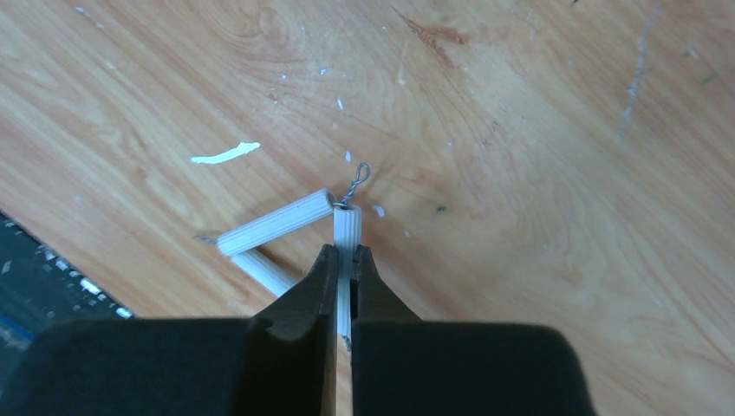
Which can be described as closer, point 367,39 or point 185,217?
point 367,39

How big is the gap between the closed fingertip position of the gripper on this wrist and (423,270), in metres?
0.037

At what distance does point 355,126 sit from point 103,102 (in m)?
0.115

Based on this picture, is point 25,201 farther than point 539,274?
Yes

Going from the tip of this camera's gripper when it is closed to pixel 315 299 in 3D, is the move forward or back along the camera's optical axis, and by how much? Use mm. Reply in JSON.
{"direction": "back", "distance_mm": 60}

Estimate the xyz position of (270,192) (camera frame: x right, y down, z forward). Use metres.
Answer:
(-0.041, -0.006, 0.165)

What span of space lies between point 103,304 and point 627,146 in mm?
261

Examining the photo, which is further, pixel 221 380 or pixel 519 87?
pixel 519 87

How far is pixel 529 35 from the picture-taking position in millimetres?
130

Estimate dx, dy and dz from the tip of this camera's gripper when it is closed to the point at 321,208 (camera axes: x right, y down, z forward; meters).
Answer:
(-0.012, -0.018, 0.006)

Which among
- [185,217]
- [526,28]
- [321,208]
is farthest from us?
[185,217]

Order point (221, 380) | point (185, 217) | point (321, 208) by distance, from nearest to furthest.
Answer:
point (221, 380) → point (321, 208) → point (185, 217)

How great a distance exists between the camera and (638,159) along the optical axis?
5.38 inches

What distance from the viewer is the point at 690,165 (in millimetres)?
134

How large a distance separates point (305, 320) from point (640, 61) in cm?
13.9

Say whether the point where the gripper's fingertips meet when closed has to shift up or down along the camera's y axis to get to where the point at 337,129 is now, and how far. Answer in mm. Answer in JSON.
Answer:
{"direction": "up", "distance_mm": 50}

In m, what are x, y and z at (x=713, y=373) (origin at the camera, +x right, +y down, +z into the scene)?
(0.148, 0.071, 0.157)

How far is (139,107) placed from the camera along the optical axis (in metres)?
0.163

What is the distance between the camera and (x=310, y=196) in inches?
6.21

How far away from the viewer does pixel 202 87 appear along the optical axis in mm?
155

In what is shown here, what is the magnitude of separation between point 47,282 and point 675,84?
0.305 meters

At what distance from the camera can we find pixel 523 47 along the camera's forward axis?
13.2 centimetres

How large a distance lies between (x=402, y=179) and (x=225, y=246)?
85 millimetres

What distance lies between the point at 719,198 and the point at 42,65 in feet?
0.926

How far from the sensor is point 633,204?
0.142 metres

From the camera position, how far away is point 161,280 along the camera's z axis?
190mm

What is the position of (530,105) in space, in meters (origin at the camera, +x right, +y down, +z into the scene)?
(0.062, -0.037, 0.137)
